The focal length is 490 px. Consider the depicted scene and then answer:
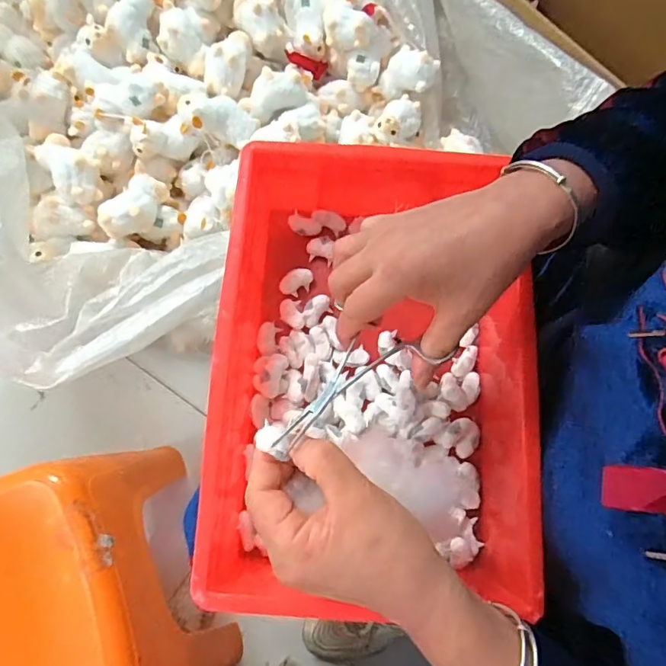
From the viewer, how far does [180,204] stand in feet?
2.866

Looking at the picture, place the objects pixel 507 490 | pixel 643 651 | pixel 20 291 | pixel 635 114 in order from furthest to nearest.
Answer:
pixel 20 291 → pixel 507 490 → pixel 635 114 → pixel 643 651

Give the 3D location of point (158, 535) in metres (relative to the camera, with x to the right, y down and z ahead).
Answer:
(-0.284, 0.330, 0.803)

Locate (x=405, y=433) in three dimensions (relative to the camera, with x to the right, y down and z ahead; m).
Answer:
(0.063, 0.089, 0.433)

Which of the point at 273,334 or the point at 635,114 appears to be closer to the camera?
the point at 635,114

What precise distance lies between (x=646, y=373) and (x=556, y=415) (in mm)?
134

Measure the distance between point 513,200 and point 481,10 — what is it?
68.6 centimetres

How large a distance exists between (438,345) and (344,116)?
2.430 feet

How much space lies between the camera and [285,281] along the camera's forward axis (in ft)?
1.553

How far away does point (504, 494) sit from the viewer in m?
0.427

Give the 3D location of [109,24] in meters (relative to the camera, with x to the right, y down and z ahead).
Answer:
(-0.376, -0.519, 0.827)

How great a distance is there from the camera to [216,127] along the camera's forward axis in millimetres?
799

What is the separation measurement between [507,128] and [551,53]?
0.153 metres

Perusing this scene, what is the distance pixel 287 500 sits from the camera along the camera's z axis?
280 mm

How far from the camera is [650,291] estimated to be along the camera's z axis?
0.279 meters

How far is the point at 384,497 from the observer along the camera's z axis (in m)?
0.276

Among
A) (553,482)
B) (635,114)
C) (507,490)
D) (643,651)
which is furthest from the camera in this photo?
(507,490)

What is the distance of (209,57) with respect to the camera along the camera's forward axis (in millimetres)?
852

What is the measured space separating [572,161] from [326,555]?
10.82 inches

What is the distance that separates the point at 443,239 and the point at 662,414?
14.4 centimetres

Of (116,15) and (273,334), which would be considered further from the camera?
(116,15)

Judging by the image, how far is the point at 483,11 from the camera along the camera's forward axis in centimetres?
79.9
